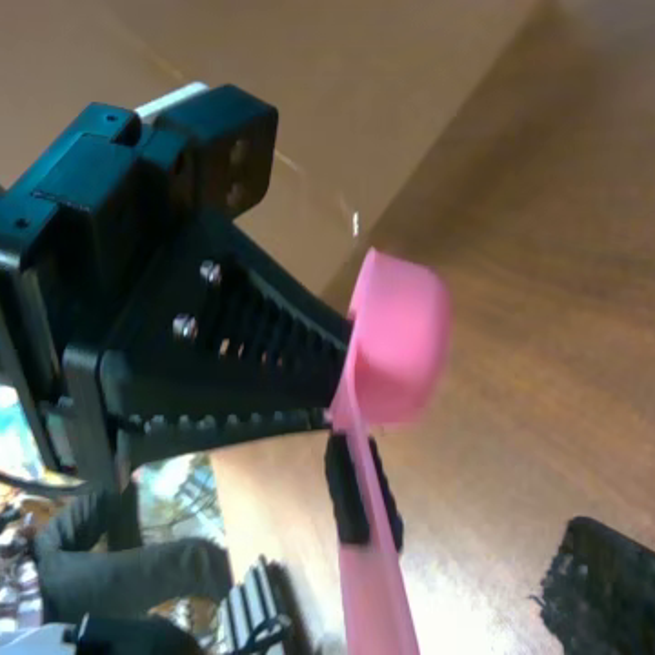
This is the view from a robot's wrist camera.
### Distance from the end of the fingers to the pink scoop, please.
70 millimetres

